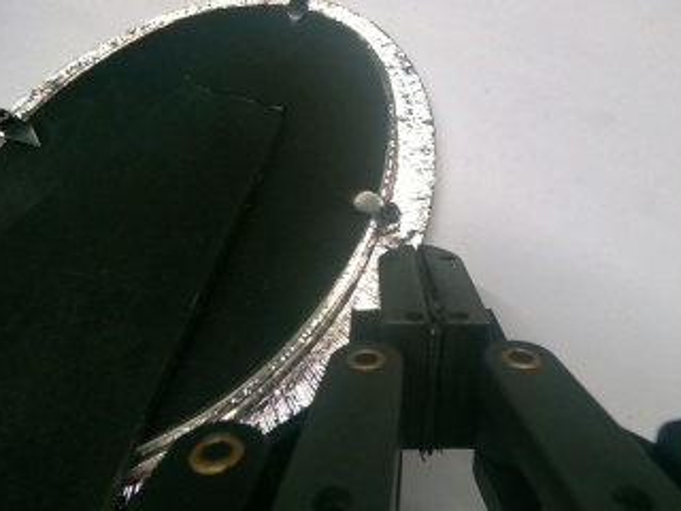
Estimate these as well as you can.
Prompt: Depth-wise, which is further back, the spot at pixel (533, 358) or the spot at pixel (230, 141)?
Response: The spot at pixel (230, 141)

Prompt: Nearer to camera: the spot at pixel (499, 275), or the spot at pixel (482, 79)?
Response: The spot at pixel (499, 275)

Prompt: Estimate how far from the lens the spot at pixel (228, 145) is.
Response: 0.128 m

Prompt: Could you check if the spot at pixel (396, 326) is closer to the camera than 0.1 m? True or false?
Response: True

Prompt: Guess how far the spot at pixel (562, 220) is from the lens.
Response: 0.125 m

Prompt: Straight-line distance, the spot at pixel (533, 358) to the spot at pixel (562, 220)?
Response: 0.072 m

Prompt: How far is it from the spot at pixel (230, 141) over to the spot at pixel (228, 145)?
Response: 0.002 m

